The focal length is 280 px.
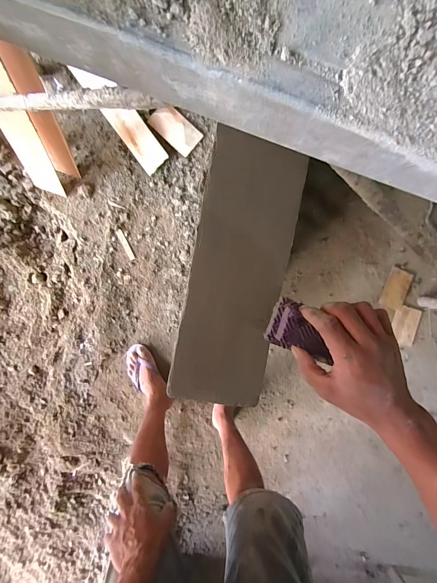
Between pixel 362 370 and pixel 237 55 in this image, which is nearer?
pixel 237 55

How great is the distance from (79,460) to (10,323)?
59.6 cm

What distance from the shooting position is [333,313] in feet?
1.001

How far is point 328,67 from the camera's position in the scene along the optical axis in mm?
115

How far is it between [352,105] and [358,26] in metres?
0.031

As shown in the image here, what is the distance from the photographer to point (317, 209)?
3.522 ft

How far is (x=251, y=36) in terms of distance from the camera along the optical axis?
110 mm

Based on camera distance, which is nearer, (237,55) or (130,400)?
(237,55)

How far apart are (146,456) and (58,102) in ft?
2.547

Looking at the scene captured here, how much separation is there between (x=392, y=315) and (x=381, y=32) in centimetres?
124.2

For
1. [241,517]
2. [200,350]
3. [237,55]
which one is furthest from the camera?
[241,517]

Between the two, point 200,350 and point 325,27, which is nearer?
point 325,27

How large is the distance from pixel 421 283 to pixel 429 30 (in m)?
1.277

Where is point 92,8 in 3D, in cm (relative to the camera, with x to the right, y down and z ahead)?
(-4.8, -10.7, 10.5)

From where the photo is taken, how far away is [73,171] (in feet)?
3.201

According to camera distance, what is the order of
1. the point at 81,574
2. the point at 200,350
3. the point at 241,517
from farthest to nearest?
the point at 81,574 → the point at 241,517 → the point at 200,350

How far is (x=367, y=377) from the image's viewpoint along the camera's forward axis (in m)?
0.273

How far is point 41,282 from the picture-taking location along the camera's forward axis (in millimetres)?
1085

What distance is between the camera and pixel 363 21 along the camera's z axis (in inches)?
4.49

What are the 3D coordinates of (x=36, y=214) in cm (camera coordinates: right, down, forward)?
(-69.5, -29.5, 105.9)

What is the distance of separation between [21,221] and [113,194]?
378mm

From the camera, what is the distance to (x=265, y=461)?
1137 millimetres

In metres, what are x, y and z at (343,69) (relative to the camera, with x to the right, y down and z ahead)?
(0.052, -0.092, 0.115)
